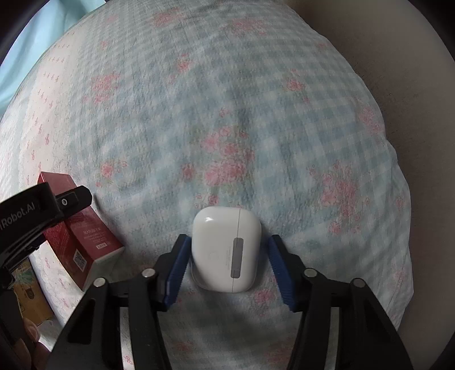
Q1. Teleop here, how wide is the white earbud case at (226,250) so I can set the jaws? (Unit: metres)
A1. 0.042 metres.

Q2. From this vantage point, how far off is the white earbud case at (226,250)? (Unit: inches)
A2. 3.9 inches.

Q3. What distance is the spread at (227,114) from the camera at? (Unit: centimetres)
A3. 11.6 centimetres.

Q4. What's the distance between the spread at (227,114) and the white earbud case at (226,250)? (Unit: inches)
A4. 3.6 inches.

